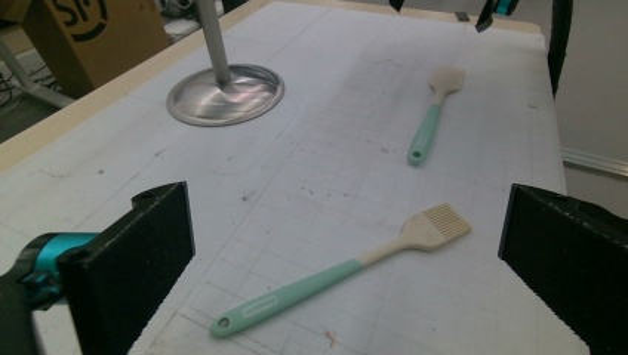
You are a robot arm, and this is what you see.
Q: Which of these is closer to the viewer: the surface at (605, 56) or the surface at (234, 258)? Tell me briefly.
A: The nearer one is the surface at (234, 258).
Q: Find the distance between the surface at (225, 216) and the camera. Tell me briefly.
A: Approximately 0.272 meters.
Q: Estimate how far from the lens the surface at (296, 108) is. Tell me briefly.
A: About 0.383 meters from the camera.
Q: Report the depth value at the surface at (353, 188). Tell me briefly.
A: Close to 0.291 meters.
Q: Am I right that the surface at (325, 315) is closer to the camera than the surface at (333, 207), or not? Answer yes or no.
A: Yes
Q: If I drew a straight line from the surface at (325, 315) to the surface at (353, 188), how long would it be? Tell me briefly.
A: Straight line: 0.117 meters.
